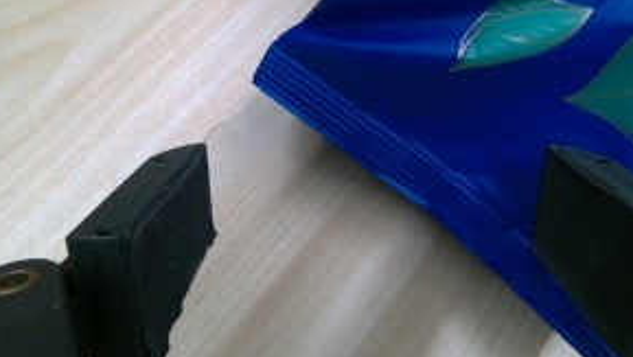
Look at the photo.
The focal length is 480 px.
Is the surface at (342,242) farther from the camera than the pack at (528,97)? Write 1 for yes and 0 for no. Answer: 1
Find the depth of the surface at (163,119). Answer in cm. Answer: approximately 15.0 centimeters
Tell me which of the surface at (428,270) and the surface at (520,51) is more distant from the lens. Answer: the surface at (428,270)
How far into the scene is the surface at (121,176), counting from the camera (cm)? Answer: approximately 14.2 centimeters
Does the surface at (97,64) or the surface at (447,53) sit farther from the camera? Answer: the surface at (97,64)
